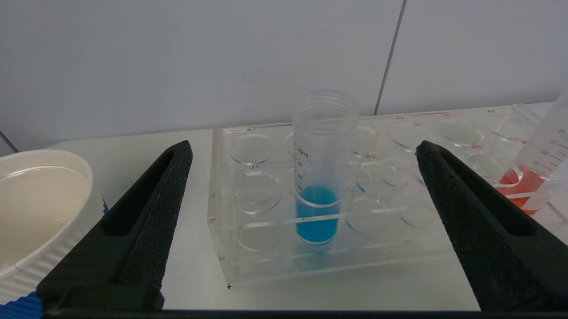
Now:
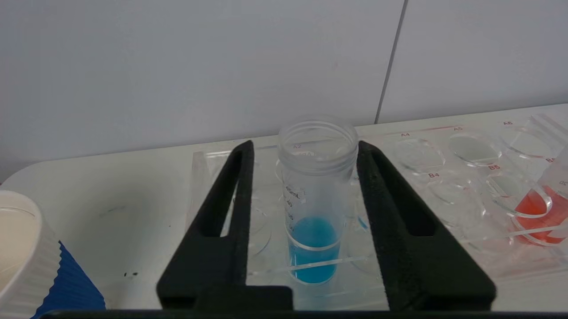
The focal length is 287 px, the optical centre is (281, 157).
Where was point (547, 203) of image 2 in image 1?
[519, 176]
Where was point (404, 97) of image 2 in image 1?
[402, 90]
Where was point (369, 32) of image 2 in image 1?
[371, 28]
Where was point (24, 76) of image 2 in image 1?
[56, 60]
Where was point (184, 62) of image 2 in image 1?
[201, 51]
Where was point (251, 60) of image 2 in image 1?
[262, 52]
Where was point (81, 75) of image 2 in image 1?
[107, 60]
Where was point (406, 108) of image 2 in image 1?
[403, 101]
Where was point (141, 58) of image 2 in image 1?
[162, 46]
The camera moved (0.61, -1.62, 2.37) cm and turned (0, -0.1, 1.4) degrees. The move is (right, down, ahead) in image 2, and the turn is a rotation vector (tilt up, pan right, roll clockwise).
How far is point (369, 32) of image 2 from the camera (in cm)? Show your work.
Same point in image 1: (371, 28)
Lens distortion: small
Without the rotation = (371, 28) rotated by (0, 0.1, -1.4) degrees = (368, 26)
Parallax in y = 26 - 32 = -6 px, too small to triangulate
Depth by eye ≈ 25.3 cm
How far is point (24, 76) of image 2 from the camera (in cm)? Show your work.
Same point in image 1: (56, 60)
Lens distortion: small
Without the rotation = (56, 60) rotated by (0, 0.1, -1.4) degrees = (55, 66)
Parallax in x = 55 - 24 = 31 px
Pixels from centre = 55 - 281 = -226 px
Depth = (focal length * move right - pixels from centre * move ahead) / parallax = (287 * 0.61 - (-226) * 2.37) / 31 = (175.07 - (-535.62)) / 31 = 710.69 / 31 = 22.9 cm
